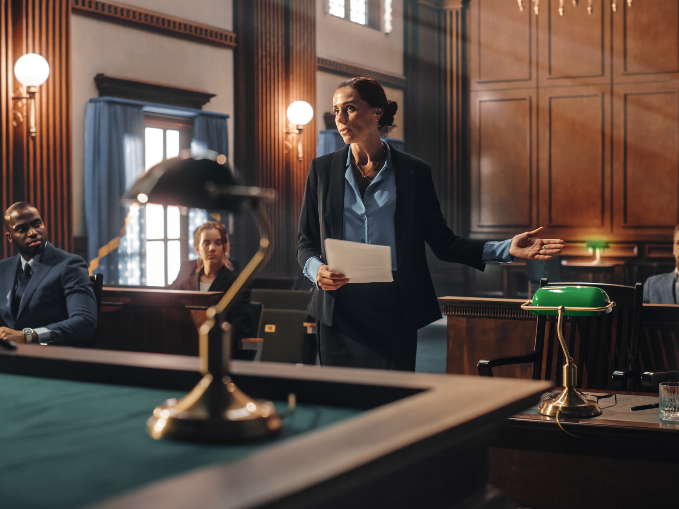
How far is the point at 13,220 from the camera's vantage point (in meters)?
3.17

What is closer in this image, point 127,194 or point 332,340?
point 127,194

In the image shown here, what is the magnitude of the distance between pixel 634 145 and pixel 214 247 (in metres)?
7.00

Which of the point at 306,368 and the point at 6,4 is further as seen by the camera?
the point at 6,4

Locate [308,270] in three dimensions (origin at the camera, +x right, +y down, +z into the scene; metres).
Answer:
(-0.08, 0.05, 2.15)

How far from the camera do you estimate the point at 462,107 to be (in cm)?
1088

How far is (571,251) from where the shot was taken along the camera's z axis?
33.2 ft

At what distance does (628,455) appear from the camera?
2107 millimetres

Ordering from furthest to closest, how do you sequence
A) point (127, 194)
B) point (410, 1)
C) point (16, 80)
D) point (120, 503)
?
point (410, 1) → point (16, 80) → point (127, 194) → point (120, 503)

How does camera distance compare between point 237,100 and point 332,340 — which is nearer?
point 332,340

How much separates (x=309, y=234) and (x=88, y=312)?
127cm

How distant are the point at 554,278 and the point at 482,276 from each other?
202cm

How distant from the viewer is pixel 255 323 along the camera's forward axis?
454cm

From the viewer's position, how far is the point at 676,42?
966 cm

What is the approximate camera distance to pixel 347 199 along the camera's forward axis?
2.22 metres

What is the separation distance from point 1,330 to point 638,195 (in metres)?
8.69

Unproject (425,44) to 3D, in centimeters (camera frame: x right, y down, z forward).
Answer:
(125, -304, 1132)

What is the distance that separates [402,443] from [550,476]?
1578 mm

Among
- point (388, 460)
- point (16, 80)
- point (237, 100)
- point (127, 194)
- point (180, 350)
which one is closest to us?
point (388, 460)

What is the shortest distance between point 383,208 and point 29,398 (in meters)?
1.24

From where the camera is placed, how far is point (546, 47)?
10.3 meters

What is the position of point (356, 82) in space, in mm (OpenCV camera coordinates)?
(46, -478, 2162)

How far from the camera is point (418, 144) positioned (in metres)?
11.4
